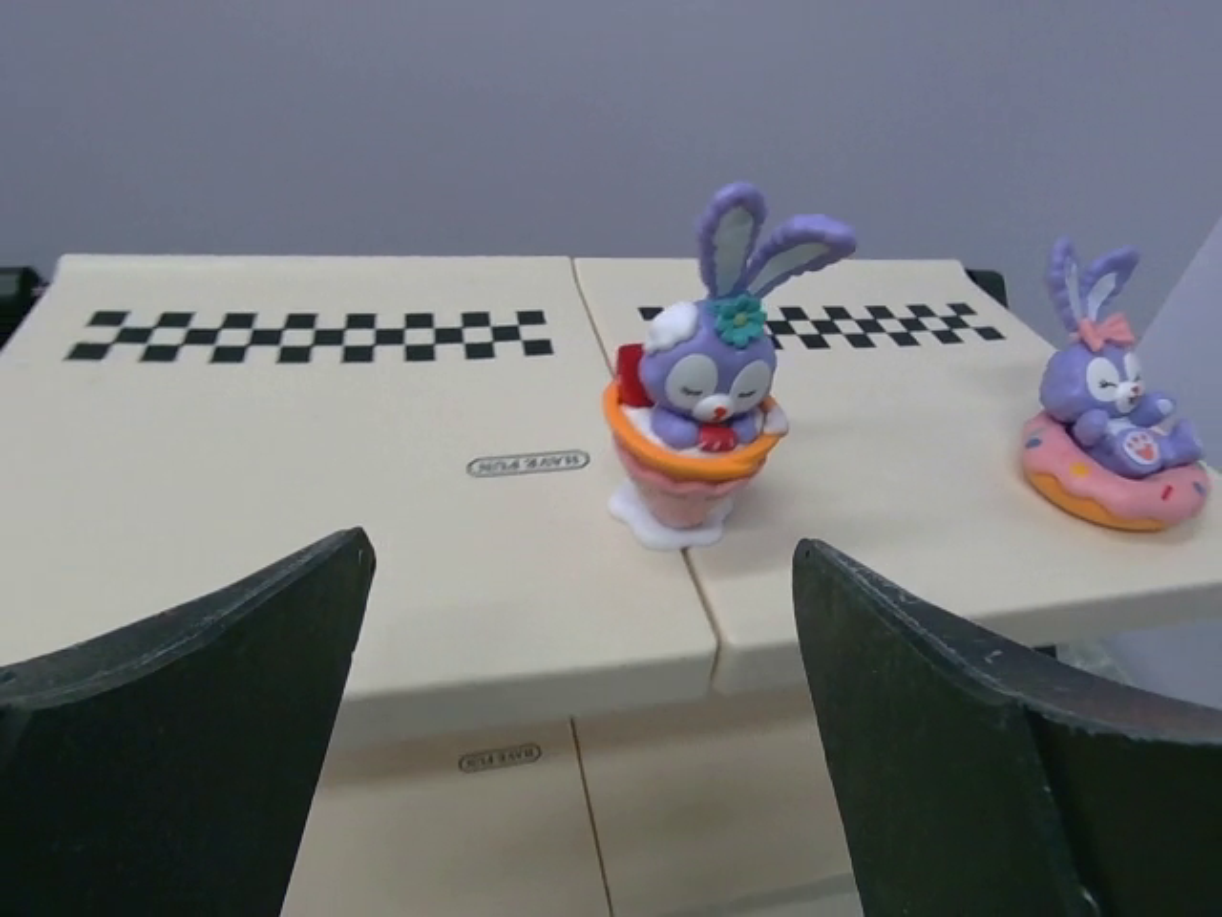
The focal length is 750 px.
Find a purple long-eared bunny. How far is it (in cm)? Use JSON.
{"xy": [1093, 386], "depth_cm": 25.9}
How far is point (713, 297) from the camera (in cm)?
18.8
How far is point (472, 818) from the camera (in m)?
0.361
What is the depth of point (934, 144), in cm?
57.1
